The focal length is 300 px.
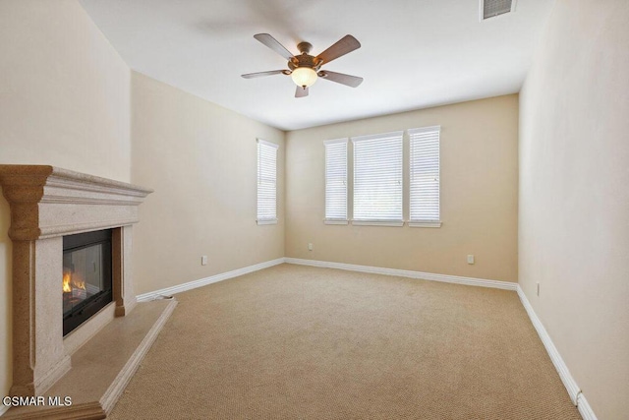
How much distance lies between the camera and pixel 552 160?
244 centimetres

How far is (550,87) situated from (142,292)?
4715 millimetres

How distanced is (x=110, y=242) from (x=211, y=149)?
209cm

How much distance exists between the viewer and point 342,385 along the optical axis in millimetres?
1955

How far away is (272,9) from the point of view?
244 centimetres

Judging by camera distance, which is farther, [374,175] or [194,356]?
[374,175]

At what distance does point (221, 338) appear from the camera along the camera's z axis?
8.67ft

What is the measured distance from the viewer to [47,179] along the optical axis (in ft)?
5.56

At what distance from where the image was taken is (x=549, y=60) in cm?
255

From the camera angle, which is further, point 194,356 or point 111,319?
point 111,319

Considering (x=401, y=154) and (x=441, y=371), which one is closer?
(x=441, y=371)

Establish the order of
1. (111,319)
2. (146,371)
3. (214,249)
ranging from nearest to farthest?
(146,371) < (111,319) < (214,249)

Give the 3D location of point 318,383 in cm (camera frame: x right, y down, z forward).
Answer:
(3, 114, 198)

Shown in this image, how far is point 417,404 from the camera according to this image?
5.77 ft

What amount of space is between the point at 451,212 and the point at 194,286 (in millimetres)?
3998

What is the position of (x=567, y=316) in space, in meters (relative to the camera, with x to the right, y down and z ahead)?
(1.71, 0.72, 2.02)

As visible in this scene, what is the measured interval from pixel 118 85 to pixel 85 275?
2.00 m

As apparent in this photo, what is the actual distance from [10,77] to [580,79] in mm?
3429

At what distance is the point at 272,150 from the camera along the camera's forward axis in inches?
232

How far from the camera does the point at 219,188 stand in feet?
15.5

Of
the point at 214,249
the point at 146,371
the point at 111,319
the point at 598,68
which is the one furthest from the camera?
the point at 214,249

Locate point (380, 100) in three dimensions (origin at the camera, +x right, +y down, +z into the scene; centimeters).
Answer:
(100, -164, 449)

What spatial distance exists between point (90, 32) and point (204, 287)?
319 centimetres
